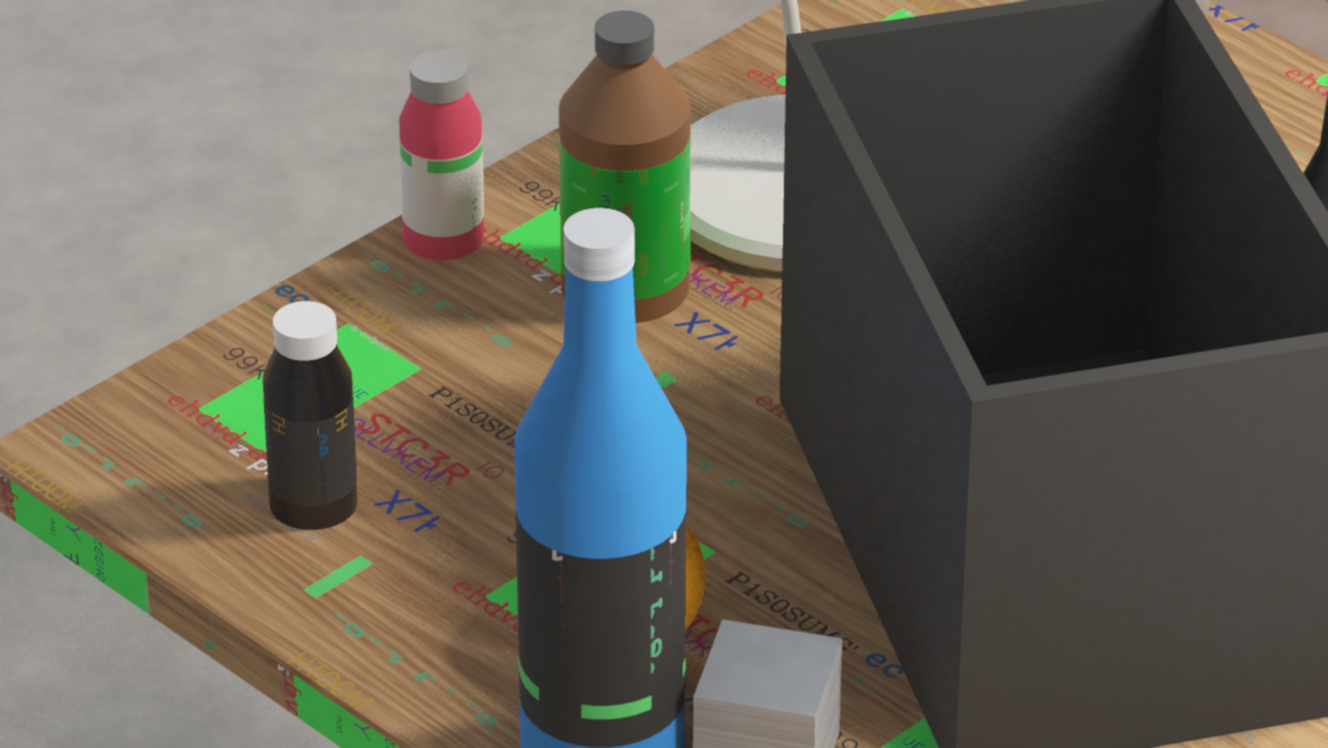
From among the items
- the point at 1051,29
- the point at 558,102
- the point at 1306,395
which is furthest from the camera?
the point at 558,102

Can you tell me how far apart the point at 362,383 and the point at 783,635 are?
1.125 feet

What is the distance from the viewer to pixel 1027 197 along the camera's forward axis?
8.451 ft

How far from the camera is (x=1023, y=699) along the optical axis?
2372 millimetres

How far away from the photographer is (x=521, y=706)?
2375 millimetres

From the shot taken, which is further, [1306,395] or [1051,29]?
[1051,29]

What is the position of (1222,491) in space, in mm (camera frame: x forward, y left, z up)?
(2328, -250, -53)

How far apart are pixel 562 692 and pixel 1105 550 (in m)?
0.252

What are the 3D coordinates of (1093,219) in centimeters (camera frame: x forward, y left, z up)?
(259.5, -21.4, 7.7)

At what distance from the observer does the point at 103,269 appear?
398.4 cm

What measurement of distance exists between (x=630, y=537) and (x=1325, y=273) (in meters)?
0.346

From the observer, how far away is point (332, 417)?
250.3 centimetres

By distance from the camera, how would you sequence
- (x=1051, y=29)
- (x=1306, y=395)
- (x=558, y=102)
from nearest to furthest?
(x=1306, y=395) < (x=1051, y=29) < (x=558, y=102)

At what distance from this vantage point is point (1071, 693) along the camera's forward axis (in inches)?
93.63

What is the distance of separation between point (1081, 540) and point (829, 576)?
8.54 inches

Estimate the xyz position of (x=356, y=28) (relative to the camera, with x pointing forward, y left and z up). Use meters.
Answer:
(4.252, 0.252, 0.282)

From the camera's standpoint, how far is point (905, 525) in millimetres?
2409

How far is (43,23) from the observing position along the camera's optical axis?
4258mm

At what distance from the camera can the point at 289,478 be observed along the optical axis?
2523 mm

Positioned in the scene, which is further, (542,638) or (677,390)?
(677,390)

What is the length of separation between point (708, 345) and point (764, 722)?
355 mm

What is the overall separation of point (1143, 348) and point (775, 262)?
7.81 inches

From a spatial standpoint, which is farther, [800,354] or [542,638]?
[800,354]
